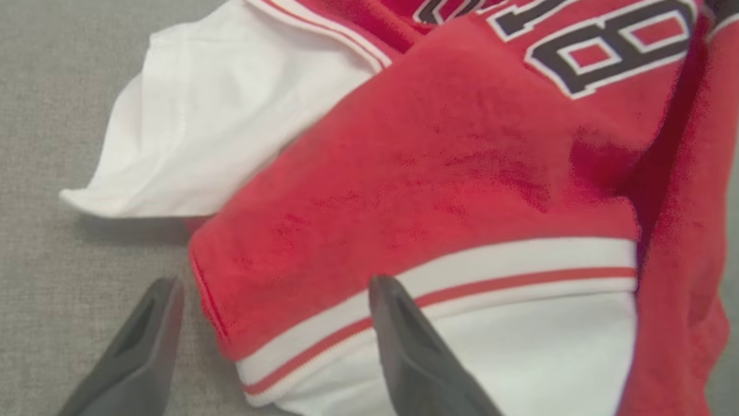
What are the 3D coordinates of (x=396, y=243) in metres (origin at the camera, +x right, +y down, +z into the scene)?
(0.008, 0.011, 0.142)

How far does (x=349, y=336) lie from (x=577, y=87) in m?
0.110

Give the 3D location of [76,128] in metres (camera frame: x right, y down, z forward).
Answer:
(-0.118, -0.033, 0.175)

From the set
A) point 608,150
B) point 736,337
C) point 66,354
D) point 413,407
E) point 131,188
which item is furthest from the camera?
point 736,337

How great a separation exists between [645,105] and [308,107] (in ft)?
0.365

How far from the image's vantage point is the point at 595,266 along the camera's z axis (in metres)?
0.155

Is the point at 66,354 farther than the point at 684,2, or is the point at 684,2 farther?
the point at 684,2

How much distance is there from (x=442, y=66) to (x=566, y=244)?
0.067 m

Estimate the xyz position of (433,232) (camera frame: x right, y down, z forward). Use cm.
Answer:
(1.9, 0.7, 14.5)

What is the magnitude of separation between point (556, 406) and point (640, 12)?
0.441 ft

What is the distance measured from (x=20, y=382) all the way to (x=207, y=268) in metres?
0.062

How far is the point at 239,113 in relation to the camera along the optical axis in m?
0.174

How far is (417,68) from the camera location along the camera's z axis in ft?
0.506

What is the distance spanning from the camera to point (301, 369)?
129mm

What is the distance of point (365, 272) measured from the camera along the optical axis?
0.455 feet

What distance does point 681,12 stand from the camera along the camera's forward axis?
0.176m

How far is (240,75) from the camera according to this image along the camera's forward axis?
185 millimetres

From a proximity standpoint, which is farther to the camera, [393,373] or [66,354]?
[66,354]

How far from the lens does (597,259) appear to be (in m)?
0.156

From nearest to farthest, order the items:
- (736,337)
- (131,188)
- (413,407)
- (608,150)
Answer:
(413,407)
(131,188)
(608,150)
(736,337)

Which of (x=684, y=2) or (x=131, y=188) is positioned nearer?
(x=131, y=188)

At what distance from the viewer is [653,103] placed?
0.560 feet
